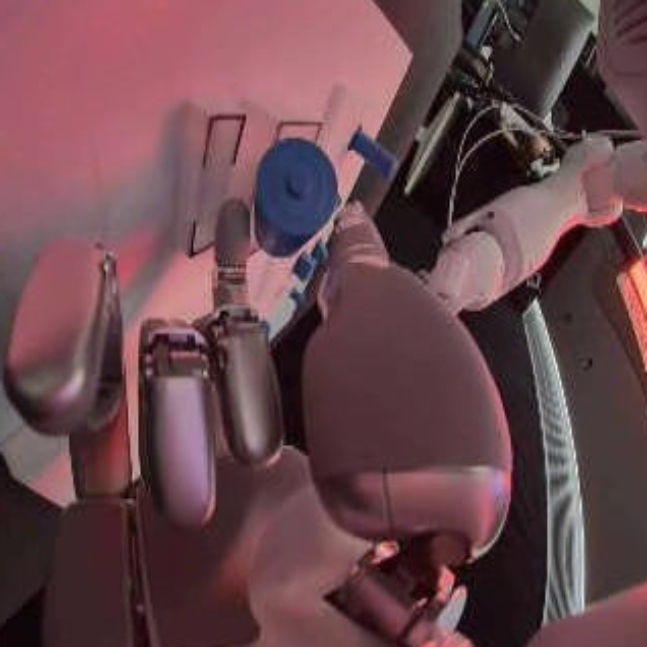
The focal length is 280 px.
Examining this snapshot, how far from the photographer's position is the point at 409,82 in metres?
0.290

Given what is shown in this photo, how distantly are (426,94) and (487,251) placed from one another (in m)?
0.261

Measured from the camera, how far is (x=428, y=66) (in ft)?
1.060

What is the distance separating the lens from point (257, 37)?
0.270 ft

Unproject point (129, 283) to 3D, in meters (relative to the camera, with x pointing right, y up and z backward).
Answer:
(-0.085, 0.013, -0.100)

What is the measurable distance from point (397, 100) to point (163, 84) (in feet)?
0.998

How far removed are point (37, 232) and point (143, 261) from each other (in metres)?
0.051

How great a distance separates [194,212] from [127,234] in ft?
0.095

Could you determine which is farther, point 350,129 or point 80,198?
point 350,129

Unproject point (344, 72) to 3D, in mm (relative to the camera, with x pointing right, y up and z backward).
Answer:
(19, 131, -151)

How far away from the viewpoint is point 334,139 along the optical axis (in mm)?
189

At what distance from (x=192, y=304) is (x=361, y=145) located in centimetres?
16.9

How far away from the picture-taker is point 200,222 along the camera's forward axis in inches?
4.21

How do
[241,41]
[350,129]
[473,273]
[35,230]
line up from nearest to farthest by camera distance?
[35,230] < [241,41] < [350,129] < [473,273]

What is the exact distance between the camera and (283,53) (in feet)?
0.327

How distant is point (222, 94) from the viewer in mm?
87

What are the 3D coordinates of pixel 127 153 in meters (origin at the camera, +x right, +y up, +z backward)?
(-0.063, 0.044, -0.067)

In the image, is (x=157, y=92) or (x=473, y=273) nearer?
(x=157, y=92)

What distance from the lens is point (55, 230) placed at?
56 millimetres

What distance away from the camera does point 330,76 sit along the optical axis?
0.465 feet

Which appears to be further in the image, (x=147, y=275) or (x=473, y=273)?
(x=473, y=273)

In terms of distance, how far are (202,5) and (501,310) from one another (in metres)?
2.931

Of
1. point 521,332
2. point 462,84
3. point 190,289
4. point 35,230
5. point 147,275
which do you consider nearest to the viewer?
point 35,230
